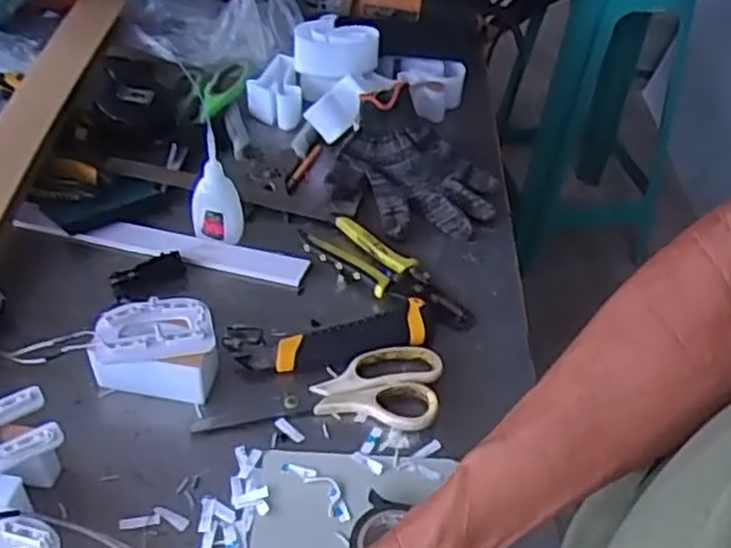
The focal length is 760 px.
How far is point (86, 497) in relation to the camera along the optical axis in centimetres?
51.3

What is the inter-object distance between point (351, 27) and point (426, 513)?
2.061 ft

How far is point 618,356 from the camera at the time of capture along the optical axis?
14.16 inches

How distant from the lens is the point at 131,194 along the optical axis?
28.61 inches

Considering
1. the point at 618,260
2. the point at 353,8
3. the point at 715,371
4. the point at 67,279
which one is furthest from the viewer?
the point at 618,260

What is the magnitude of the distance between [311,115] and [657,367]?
1.759 feet

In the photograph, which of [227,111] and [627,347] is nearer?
[627,347]

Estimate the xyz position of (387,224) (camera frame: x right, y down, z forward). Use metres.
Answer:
(0.021, -0.047, 0.724)

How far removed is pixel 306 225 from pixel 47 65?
367 millimetres

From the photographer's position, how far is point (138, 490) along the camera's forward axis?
51.5 centimetres

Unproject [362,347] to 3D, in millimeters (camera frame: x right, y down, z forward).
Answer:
(-2, 59, 607)

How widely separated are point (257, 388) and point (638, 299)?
12.51 inches

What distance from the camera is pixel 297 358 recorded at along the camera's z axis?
595mm

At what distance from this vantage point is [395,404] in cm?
57.0

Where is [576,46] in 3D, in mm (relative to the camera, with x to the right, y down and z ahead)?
(445, -480, 1576)

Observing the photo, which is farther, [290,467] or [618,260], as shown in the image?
[618,260]

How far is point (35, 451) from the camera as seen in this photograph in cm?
48.4

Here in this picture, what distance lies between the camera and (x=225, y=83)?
900mm

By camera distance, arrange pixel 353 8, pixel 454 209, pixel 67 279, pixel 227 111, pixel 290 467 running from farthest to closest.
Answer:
pixel 353 8
pixel 227 111
pixel 454 209
pixel 67 279
pixel 290 467

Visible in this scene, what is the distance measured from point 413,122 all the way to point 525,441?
0.498 m

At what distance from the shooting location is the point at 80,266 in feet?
2.232

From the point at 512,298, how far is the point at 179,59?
485mm

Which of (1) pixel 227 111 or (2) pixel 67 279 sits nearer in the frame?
(2) pixel 67 279
